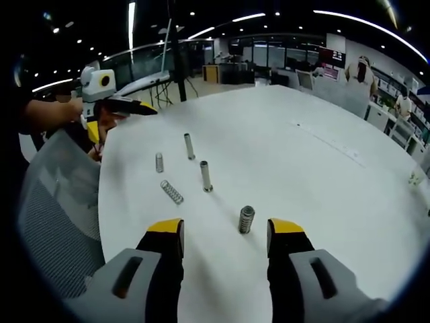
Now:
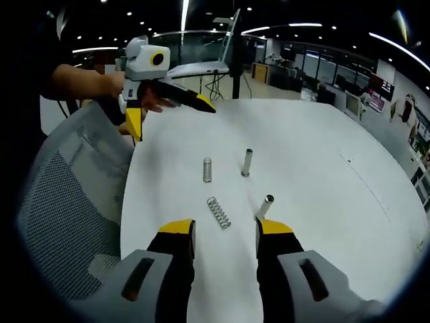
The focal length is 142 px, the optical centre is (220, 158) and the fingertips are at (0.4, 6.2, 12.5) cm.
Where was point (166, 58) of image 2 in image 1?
[112, 79]
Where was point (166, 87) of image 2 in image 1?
[116, 103]
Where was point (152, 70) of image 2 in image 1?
[102, 90]
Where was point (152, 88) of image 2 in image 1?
[105, 106]
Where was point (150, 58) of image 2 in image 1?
[99, 81]
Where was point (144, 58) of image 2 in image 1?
[95, 82]
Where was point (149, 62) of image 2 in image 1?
[99, 84]
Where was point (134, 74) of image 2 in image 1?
[89, 97]
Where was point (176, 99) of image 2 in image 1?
[125, 110]
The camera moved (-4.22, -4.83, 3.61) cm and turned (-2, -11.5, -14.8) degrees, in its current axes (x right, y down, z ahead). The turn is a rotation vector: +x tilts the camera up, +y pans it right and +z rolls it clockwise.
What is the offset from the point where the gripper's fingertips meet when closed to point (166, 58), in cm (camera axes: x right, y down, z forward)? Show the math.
Match in image 1: (112, 79)
Lens distortion: too large to triangulate
Depth ~ 19.3 cm
Right of the camera ~ -9.5 cm
Down from the camera ~ -17.6 cm
Offset = (right, down, depth) - fingertips = (-9.5, -17.6, 19.3) - (0.4, 6.2, 12.5) = (-9.9, -23.8, 6.8) cm
Is that point where the fingertips would close? no
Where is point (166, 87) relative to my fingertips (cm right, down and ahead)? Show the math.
Match in image 1: (116, 103)
Lens distortion: too large to triangulate
Depth ~ 23.5 cm
Right of the camera ~ -10.5 cm
Down from the camera ~ -13.6 cm
Offset = (right, down, depth) - fingertips = (-10.5, -13.6, 23.5) - (0.4, 6.2, 12.5) = (-10.9, -19.8, 11.0) cm
Is that point where the fingertips would close? no
